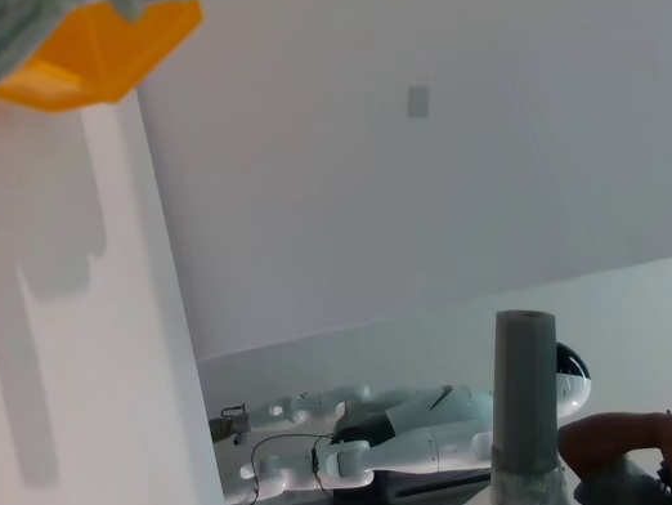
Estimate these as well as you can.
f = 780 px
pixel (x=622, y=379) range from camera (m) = 2.57
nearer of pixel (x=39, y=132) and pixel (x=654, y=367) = pixel (x=39, y=132)
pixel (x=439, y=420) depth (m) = 2.01
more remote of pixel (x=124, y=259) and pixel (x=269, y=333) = pixel (x=269, y=333)
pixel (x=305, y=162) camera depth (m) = 0.77
